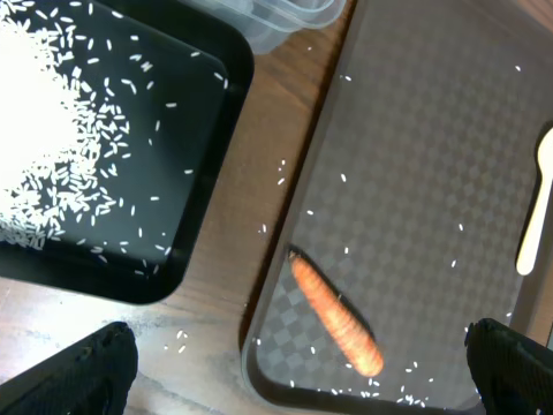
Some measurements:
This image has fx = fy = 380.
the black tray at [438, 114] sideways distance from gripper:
Right by 5.1 inches.
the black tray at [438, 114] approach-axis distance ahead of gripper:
11.0 inches.
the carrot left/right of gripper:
Right.
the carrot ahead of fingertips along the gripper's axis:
6.8 inches.
